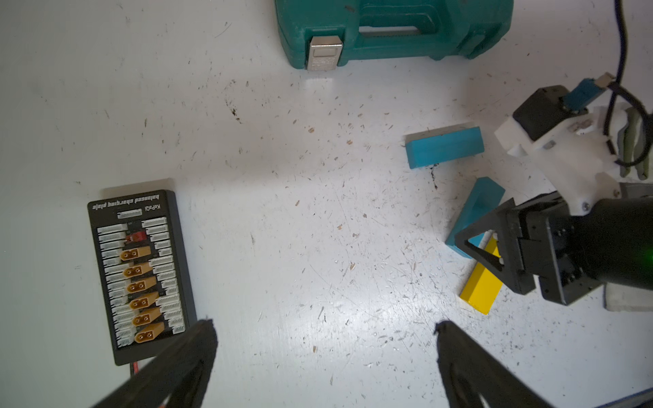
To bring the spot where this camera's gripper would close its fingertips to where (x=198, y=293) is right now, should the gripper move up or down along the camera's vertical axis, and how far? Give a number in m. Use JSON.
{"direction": "down", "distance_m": 0.038}

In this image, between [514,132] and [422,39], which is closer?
[514,132]

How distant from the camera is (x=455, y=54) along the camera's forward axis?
277 millimetres

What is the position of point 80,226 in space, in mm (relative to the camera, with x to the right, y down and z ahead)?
(-240, 22, 223)

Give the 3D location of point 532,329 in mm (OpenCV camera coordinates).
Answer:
(267, 154, 293)

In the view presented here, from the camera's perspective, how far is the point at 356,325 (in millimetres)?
261

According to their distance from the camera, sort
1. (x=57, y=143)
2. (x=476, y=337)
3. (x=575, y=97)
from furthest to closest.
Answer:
(x=476, y=337), (x=57, y=143), (x=575, y=97)

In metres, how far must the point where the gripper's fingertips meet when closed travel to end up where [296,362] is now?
0.195

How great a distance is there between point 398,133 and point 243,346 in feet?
0.927

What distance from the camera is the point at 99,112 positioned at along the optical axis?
22.8cm

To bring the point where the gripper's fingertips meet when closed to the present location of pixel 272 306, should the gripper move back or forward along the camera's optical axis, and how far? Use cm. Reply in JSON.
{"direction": "forward", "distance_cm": 15.2}

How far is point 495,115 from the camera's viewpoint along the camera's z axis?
0.959 ft

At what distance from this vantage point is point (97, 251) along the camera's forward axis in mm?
208

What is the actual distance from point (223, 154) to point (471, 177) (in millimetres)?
296

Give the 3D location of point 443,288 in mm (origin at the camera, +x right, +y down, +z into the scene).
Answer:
(143, 98, 277)

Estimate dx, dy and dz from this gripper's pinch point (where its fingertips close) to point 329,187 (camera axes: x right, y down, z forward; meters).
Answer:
(0.004, -0.066, 0.164)

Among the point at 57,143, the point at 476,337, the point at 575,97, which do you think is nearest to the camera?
the point at 575,97

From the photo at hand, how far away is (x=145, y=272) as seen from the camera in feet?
0.692

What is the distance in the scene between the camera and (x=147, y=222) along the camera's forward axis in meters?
0.215

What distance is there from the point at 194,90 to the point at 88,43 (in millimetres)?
107

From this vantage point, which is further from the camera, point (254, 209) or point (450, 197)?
point (450, 197)

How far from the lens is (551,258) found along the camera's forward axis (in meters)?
0.166

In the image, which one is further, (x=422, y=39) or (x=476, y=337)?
(x=476, y=337)

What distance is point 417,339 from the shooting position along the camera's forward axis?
271mm

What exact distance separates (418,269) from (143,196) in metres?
0.300

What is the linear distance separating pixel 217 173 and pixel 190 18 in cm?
15.7

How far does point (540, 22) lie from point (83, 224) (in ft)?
1.923
